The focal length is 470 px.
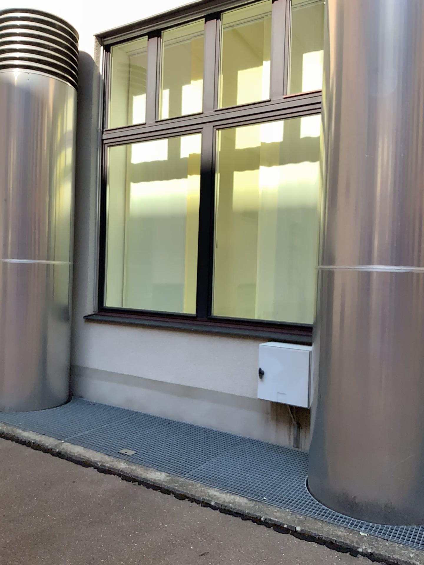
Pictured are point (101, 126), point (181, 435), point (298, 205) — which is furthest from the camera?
point (101, 126)

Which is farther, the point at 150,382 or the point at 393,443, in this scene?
the point at 150,382

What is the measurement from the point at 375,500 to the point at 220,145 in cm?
333

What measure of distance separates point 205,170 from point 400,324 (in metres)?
2.79

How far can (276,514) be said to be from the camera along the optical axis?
8.20 feet

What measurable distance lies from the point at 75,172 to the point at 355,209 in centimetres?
320

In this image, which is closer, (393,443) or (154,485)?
(393,443)

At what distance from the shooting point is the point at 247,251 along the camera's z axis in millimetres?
4406

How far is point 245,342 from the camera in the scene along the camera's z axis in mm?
3805

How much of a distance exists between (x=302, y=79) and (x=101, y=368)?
3270 millimetres

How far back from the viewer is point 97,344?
4.66 m

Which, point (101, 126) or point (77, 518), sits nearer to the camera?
point (77, 518)

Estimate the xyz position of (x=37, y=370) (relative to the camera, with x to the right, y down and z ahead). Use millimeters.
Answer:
(-1583, 813, 4266)

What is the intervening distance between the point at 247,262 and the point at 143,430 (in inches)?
68.6

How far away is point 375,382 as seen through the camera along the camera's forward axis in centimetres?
244

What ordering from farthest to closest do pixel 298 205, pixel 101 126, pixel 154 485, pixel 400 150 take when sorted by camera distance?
pixel 101 126 > pixel 298 205 > pixel 154 485 > pixel 400 150

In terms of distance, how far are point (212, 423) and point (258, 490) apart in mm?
1217

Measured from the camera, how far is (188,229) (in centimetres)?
477

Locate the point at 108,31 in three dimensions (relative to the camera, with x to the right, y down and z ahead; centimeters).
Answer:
(-103, -246, 465)

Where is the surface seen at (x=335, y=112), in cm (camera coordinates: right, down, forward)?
(67, -91, 256)

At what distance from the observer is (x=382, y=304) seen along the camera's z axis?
2428 mm

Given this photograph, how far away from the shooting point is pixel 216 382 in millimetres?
3939

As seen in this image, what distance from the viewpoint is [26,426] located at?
3736 millimetres
